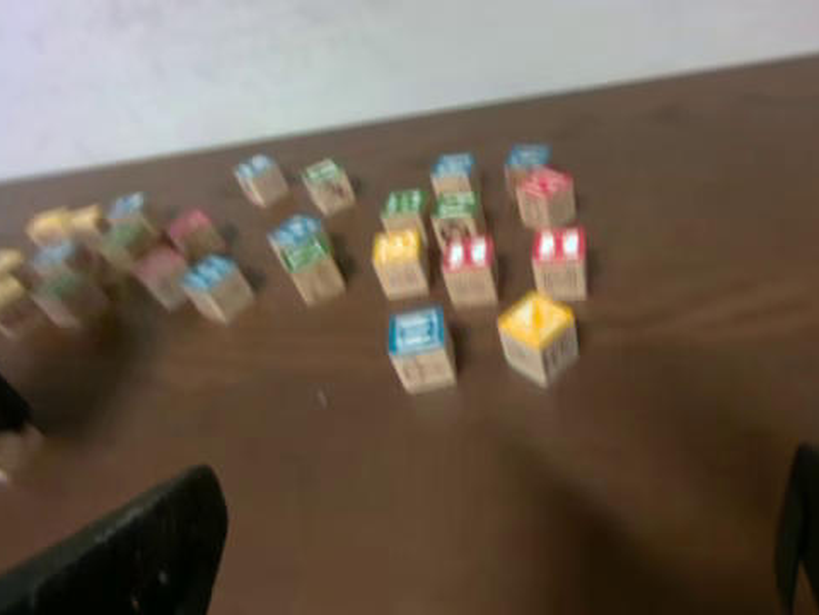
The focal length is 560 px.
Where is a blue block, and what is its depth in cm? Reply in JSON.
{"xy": [417, 327], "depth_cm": 30.3}
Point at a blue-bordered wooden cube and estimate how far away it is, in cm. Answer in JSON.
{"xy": [261, 178], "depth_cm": 49.0}
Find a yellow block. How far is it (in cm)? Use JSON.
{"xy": [538, 318], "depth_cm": 29.1}
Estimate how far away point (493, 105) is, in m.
0.568
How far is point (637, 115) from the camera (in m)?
0.497
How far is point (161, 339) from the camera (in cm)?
38.7
